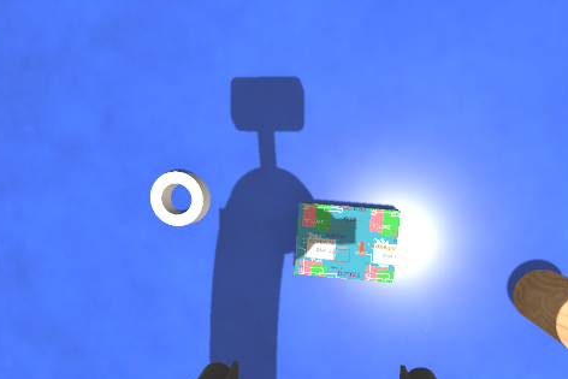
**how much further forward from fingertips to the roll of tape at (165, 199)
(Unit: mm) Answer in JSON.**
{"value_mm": 225}

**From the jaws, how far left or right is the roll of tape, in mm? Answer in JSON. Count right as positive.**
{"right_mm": -163}

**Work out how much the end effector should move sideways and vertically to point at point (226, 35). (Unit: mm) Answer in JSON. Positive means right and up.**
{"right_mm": -95, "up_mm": 225}

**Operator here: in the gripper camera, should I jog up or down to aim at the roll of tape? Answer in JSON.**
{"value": "up"}

